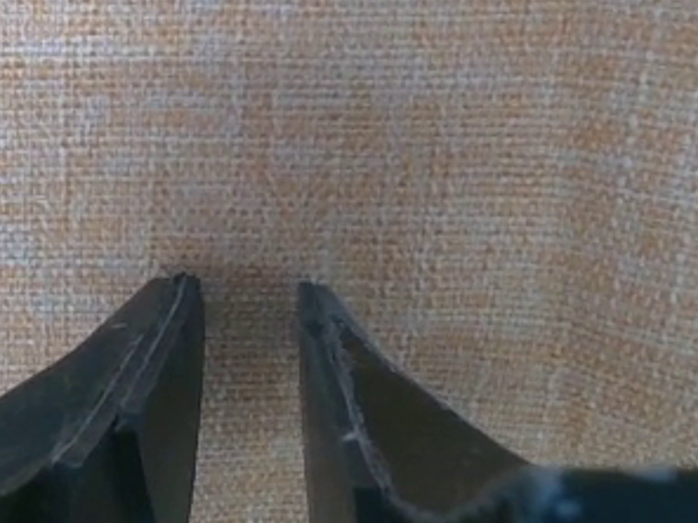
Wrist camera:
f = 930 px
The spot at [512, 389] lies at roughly 0.16 m from the camera.
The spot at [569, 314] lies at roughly 0.15 m from the camera.
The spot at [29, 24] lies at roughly 0.12 m from the camera.
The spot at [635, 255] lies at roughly 0.14 m from the camera.
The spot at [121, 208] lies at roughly 0.14 m from the camera.
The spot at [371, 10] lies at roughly 0.13 m from the camera.
